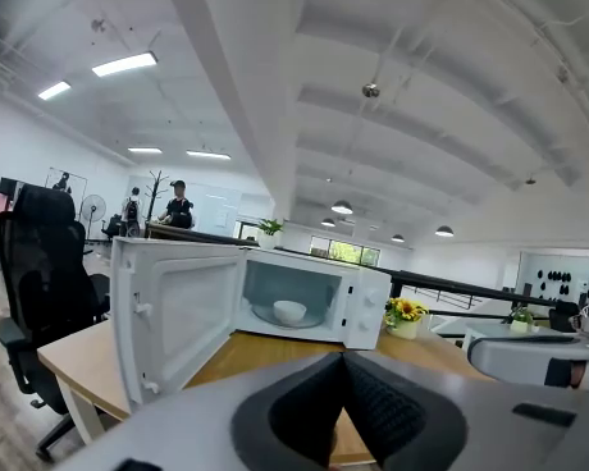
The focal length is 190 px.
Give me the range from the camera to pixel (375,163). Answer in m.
That's 4.359 m.
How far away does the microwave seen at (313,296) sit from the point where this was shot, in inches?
About 29.9 in from the camera.
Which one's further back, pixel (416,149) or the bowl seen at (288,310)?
It would be pixel (416,149).
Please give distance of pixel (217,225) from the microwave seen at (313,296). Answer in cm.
They're about 517.0 cm apart.
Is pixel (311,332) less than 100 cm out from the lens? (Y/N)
Y
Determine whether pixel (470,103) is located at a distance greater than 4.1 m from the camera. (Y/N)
N
